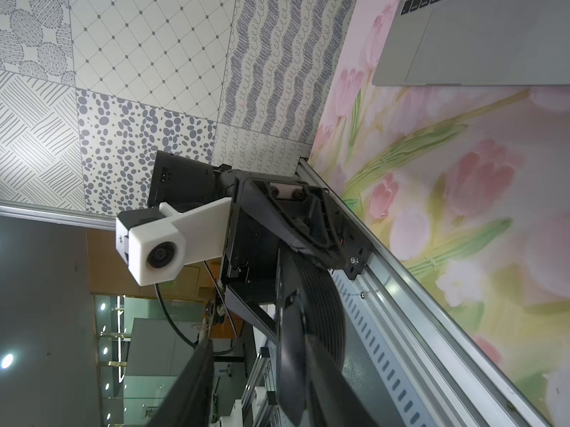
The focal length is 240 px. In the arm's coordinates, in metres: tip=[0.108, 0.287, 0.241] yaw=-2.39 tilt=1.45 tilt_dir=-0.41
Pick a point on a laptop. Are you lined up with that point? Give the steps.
Laptop: at (454, 41)
Going straight down, the gripper lands at: (344, 358)
Offset right in the image ≈ 0.068 m
Offset up in the image ≈ 0.302 m
Image right, in the arm's axes = (cos(yaw), sin(yaw)) = (cos(-2.39), sin(-2.39)) = (-0.731, -0.683)
Image up, in the arm's axes = (-sin(yaw), cos(yaw)) = (0.683, -0.731)
Move = offset right × image right + offset up × image up = 0.068 × (-0.731, -0.683) + 0.302 × (0.683, -0.731) = (0.157, -0.267) m
Target = tip + move = (0.108, 0.287) + (0.157, -0.267) = (0.265, 0.020) m
Distance to move = √(0.157² + (-0.267)²) = 0.310 m
Lined up (within 0.02 m)? 0.310 ≥ 0.02, so no
